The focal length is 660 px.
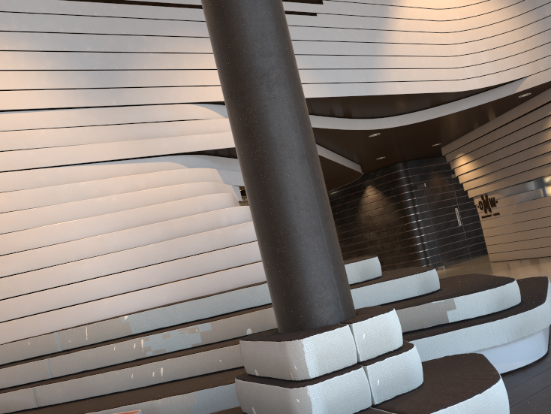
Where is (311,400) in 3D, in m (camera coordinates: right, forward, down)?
(0.14, 2.60, 0.77)

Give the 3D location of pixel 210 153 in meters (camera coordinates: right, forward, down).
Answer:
(-0.70, 7.21, -0.57)

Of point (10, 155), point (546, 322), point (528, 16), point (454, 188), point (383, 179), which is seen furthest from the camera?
point (383, 179)

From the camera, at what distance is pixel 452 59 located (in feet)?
32.8

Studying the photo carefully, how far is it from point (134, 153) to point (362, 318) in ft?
13.6

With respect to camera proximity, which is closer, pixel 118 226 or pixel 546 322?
pixel 546 322

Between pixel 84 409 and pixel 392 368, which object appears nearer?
pixel 392 368

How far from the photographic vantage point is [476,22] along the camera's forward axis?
1019 cm

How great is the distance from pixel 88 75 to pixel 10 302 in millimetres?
2304

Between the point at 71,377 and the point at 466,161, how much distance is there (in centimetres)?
1094

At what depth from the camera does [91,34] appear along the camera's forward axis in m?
6.53

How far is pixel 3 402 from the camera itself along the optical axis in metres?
5.00

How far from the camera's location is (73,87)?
6.30 metres

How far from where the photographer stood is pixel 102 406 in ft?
14.2

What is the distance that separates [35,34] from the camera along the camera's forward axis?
6188mm

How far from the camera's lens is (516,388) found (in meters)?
3.83

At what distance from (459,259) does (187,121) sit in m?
9.91

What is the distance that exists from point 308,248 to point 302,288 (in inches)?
7.2

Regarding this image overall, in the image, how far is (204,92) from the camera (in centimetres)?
719

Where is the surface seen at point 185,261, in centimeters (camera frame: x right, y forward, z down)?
(-75, 554, 46)

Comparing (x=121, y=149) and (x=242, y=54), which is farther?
(x=121, y=149)

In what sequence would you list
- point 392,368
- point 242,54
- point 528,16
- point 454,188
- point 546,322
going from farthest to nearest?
point 454,188
point 528,16
point 546,322
point 242,54
point 392,368

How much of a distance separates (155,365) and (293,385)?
2.24 meters
